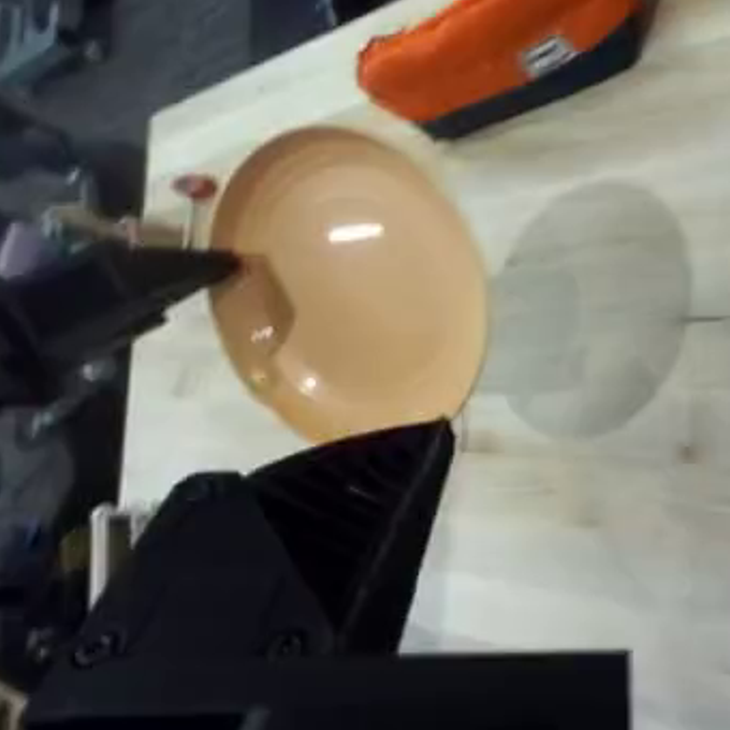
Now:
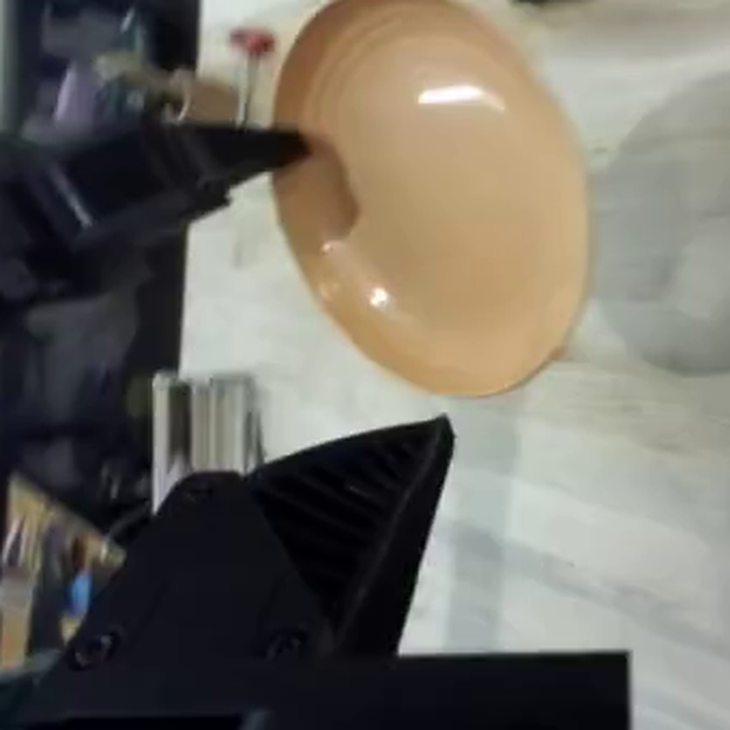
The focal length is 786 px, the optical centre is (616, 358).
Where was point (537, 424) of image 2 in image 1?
[462, 516]
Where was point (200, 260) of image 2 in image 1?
[141, 394]
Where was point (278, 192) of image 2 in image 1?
[213, 304]
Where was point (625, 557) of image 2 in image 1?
[554, 634]
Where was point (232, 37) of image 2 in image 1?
[177, 184]
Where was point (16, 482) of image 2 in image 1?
out of view
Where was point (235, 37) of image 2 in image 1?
[179, 184]
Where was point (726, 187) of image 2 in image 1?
[620, 285]
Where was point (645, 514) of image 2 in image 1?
[569, 589]
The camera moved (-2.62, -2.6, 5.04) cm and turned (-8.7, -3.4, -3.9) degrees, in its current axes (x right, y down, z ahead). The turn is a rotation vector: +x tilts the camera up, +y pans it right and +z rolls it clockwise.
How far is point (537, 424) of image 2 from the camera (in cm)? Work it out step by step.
Match in image 1: (462, 516)
Lens distortion: small
Without the rotation = (462, 516) rotated by (8.7, 3.4, 3.9) degrees = (506, 385)
Parallax in y = 385 - 424 = -39 px
Pixels from centre = 385 - 358 = 27 px
Depth = (focal length * move down - pixels from centre * move ahead) / parallax = (786 * (-2.6) - 27 * 5.04) / (-39) = (-2043.6 - 136.08) / (-39) = -2179.68 / (-39) = 55.9 cm
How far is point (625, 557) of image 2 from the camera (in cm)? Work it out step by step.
Match in image 1: (554, 634)
Lens distortion: small
Without the rotation = (554, 634) rotated by (8.7, 3.4, 3.9) degrees = (588, 502)
Parallax in y = 502 - 557 = -55 px
Pixels from centre = 502 - 358 = 144 px
Depth = (focal length * move down - pixels from centre * move ahead) / parallax = (786 * (-2.6) - 144 * 5.04) / (-55) = (-2043.6 - 725.76) / (-55) = -2769.36 / (-55) = 50.4 cm
